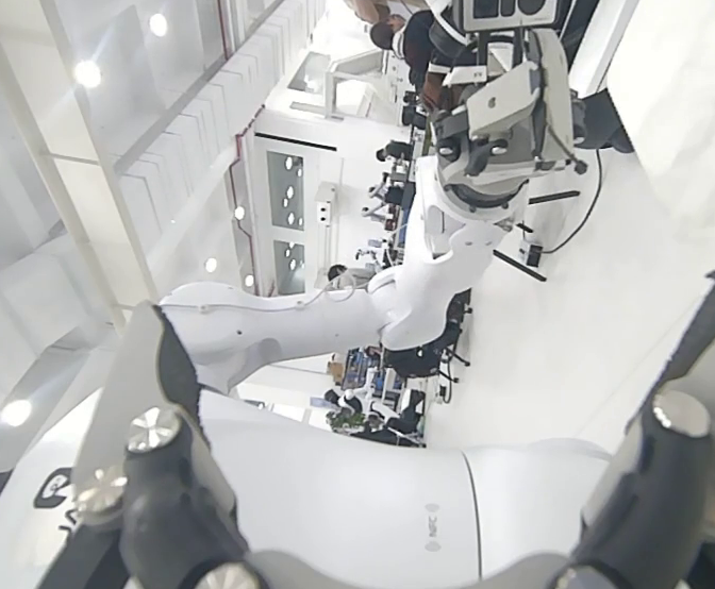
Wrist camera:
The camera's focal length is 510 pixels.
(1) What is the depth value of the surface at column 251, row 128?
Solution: 6.221m
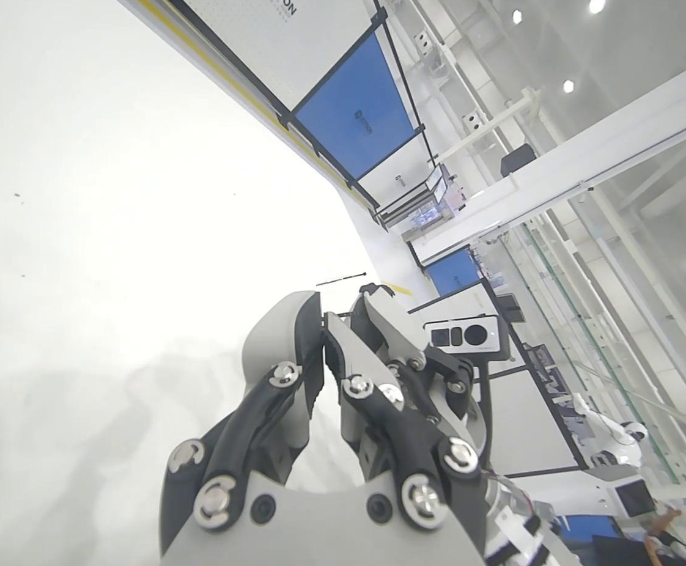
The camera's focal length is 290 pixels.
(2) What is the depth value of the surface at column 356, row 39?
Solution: 2.086m
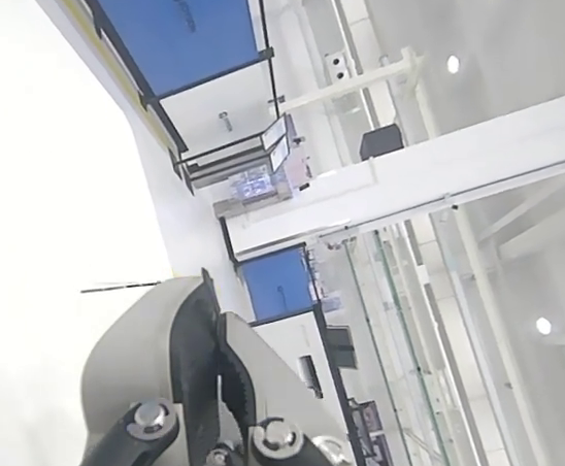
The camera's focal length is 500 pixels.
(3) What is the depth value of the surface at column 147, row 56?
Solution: 3.036m
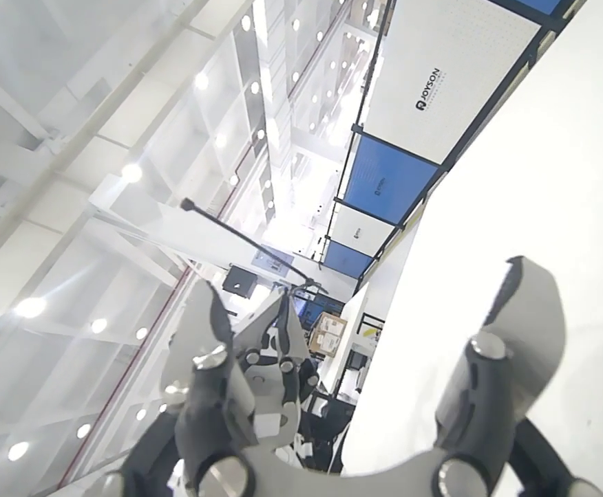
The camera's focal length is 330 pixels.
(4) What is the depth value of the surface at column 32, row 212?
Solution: 5.492m
